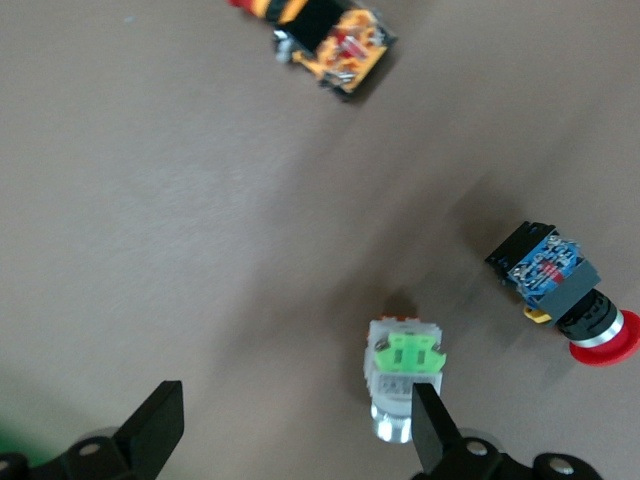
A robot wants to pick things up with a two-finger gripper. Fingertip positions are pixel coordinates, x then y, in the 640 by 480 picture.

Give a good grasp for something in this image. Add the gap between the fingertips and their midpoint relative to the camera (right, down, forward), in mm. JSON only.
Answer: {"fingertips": [[507, 330], [560, 209]], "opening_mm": 72, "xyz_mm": [116, 15, 213]}

